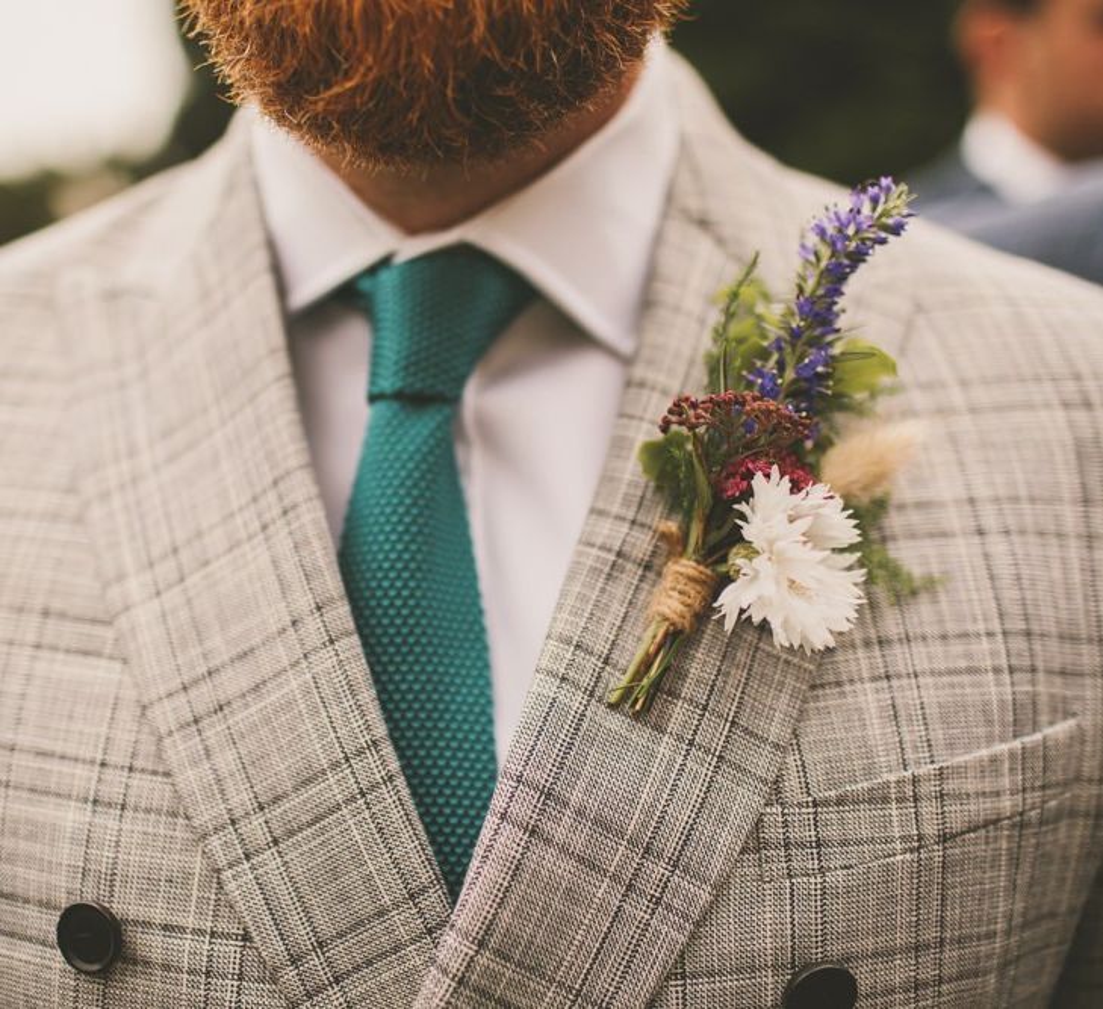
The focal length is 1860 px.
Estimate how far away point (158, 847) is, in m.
0.633
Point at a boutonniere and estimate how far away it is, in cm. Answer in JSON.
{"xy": [781, 460], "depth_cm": 62.6}
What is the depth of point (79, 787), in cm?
64.2
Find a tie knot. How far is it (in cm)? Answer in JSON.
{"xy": [436, 319], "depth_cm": 70.1}
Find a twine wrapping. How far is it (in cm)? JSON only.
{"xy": [681, 584], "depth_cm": 62.9}
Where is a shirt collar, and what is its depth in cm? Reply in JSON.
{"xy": [521, 229], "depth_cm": 70.6}
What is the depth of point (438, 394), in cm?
69.7
